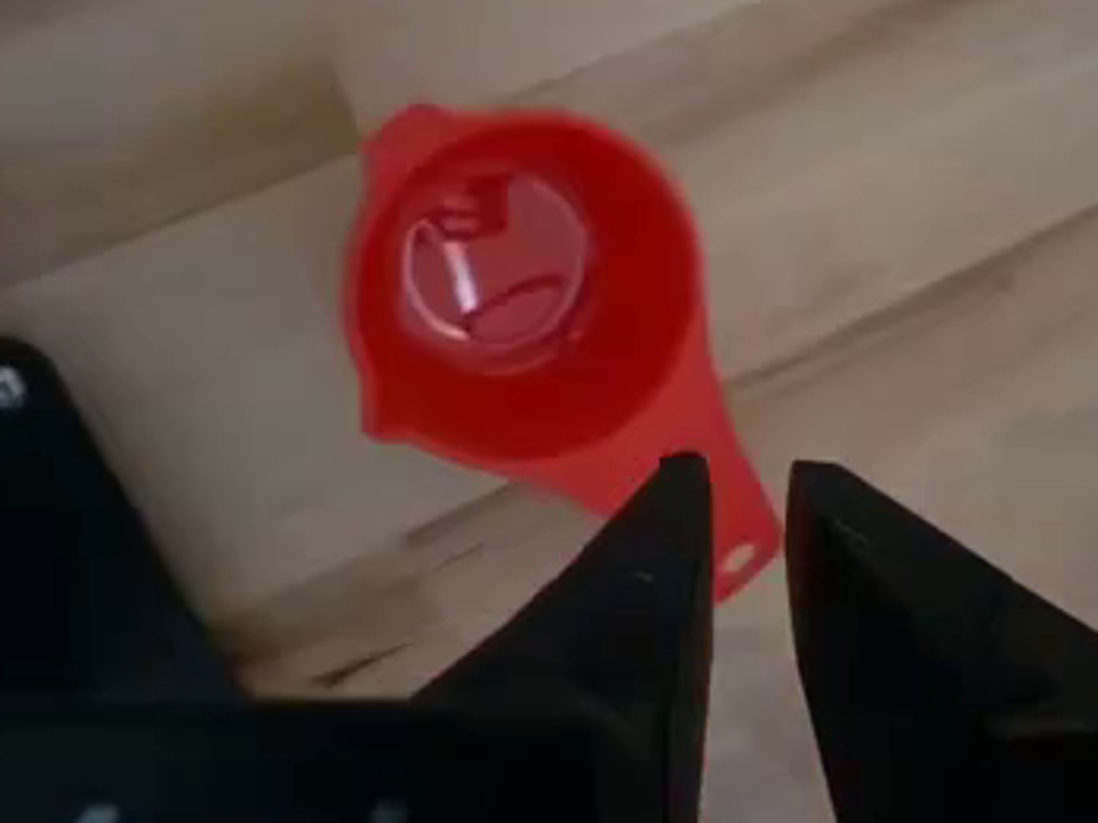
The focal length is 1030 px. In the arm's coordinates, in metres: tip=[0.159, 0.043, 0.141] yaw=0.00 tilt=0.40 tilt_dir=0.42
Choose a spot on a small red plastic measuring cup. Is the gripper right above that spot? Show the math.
Small red plastic measuring cup: pixel (525, 304)
Where the gripper would land: (492, 302)
Offset right in the picture ≈ 0.008 m
Offset up in the picture ≈ -0.001 m
Picture right, in the arm's axes = (cos(yaw), sin(yaw)) = (cos(0.00), sin(0.00)) = (1.000, 0.000)
Picture up, in the arm's axes = (-sin(yaw), cos(yaw)) = (0.000, 1.000)
Move = offset right × picture right + offset up × picture up = 0.008 × (1.000, 0.000) + (-0.001) × (0.000, 1.000) = (0.008, -0.001) m
Target = tip + move = (0.159, 0.043) + (0.008, -0.001) = (0.167, 0.042) m
Length of the move = √(0.008² + (-0.001)²) = 0.008 m
Lined up (within 0.02 m)? 0.008 < 0.02, so yes
